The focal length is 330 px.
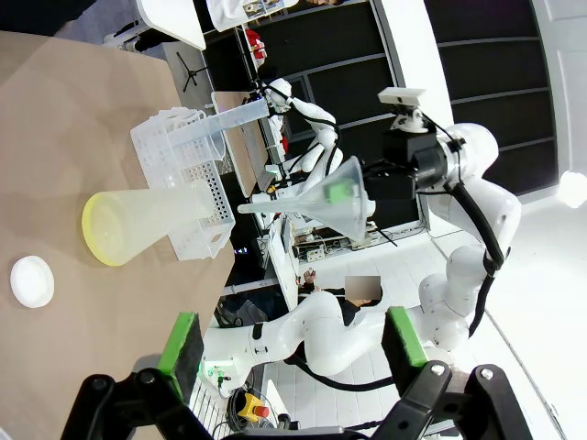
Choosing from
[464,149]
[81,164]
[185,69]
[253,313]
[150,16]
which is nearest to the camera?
[81,164]

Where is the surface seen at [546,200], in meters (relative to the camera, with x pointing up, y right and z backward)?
(0.444, 4.246, -4.366)

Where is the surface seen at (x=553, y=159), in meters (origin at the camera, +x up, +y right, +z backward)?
(1.151, 4.442, -4.286)

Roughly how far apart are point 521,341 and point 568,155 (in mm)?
3923

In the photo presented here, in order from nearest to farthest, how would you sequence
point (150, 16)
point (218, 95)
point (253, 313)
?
point (150, 16)
point (218, 95)
point (253, 313)

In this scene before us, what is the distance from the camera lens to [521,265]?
3.36 metres

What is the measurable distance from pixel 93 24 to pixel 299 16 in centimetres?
280.2

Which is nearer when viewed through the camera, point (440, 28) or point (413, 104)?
point (413, 104)

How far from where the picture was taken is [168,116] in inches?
22.19

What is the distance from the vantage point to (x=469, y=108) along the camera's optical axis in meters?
3.99

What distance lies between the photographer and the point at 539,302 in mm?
2742

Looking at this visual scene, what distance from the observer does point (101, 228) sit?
1.242ft

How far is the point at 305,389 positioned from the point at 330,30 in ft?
13.64

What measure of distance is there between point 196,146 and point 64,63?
332mm

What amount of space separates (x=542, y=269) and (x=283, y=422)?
3.65m

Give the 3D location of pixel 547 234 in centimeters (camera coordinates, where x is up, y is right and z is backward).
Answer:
(-10.1, 355.0, -364.0)

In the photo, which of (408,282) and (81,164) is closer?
(81,164)

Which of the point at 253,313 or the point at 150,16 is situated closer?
the point at 150,16

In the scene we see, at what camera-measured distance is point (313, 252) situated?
16.372 ft

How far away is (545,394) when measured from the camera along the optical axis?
1.84 m

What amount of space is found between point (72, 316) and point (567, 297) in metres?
3.96

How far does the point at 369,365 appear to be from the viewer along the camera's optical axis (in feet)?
9.75

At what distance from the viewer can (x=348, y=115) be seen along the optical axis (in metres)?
4.24
